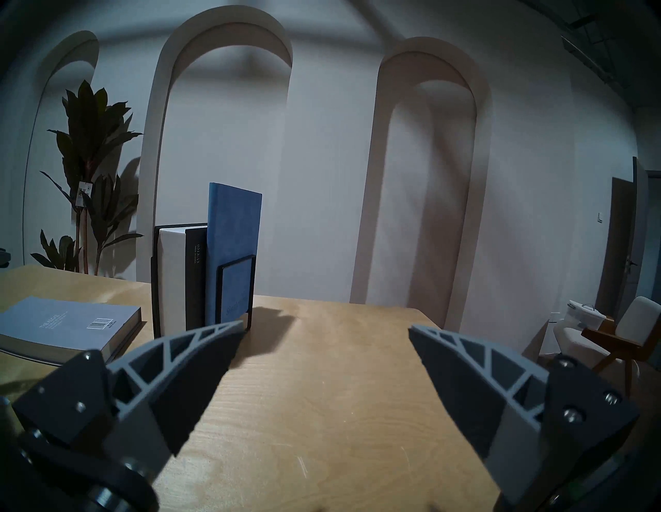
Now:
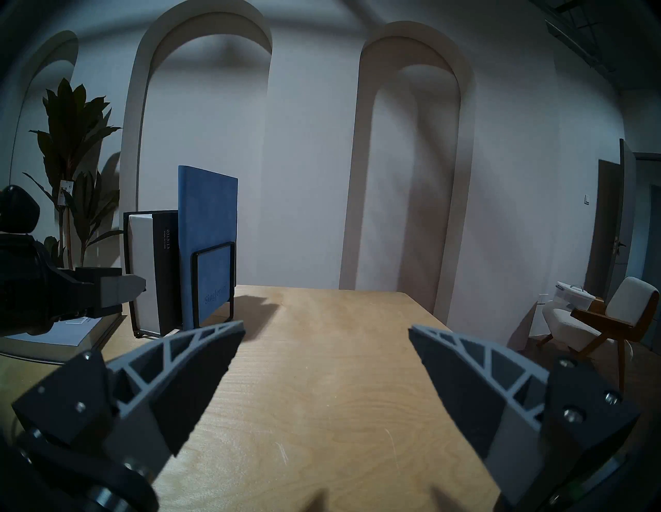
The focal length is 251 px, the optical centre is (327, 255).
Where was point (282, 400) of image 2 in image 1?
[300, 414]
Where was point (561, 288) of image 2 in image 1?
[572, 306]
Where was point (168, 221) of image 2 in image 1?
[199, 236]
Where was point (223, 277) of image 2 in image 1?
[244, 288]
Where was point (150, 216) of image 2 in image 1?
[182, 231]
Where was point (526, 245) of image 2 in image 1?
[539, 263]
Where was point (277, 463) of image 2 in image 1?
[297, 476]
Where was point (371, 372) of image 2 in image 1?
[386, 389]
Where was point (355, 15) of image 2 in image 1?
[375, 31]
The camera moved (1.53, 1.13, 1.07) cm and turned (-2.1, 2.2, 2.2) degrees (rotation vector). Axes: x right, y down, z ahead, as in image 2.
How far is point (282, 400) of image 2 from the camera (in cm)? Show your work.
Match in image 1: (300, 414)
Lens distortion: too large to triangulate
Depth by eye ≈ 26.6 cm
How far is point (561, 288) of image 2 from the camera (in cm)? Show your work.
Match in image 1: (572, 306)
Lens distortion: too large to triangulate
Depth by eye ≈ 162.7 cm
